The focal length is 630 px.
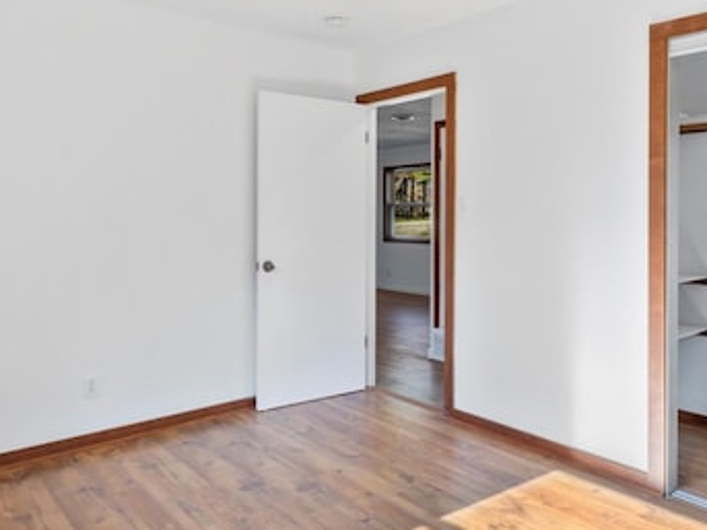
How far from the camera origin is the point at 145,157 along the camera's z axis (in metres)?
3.76

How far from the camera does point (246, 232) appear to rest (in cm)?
420

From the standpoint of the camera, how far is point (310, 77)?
448 cm

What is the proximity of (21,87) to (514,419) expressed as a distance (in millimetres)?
3230

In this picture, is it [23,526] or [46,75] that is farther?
[46,75]

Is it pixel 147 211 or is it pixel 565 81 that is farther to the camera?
pixel 147 211

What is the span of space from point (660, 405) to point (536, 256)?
979mm

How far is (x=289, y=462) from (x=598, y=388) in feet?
5.40

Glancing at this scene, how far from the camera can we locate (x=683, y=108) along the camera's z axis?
11.1 ft

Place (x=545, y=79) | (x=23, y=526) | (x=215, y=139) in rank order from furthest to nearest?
1. (x=215, y=139)
2. (x=545, y=79)
3. (x=23, y=526)

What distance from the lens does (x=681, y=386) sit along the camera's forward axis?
3733 millimetres

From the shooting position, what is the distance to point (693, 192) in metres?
3.48

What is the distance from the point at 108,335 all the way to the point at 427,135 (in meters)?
6.37

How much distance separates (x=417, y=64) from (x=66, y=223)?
2.37 m

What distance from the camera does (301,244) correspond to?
434 centimetres

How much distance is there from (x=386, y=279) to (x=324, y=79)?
6.04m

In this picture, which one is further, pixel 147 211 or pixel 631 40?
pixel 147 211

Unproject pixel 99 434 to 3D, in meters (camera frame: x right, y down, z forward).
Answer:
(-1.42, 0.94, 3.73)

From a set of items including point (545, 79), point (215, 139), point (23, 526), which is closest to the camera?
point (23, 526)

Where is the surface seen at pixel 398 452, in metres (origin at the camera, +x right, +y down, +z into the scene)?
(0.26, 1.02, 3.52)

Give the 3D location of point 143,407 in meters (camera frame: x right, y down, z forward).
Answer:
(-1.24, 0.83, 3.89)

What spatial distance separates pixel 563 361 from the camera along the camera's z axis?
3328 mm

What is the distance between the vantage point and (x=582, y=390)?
3243 mm
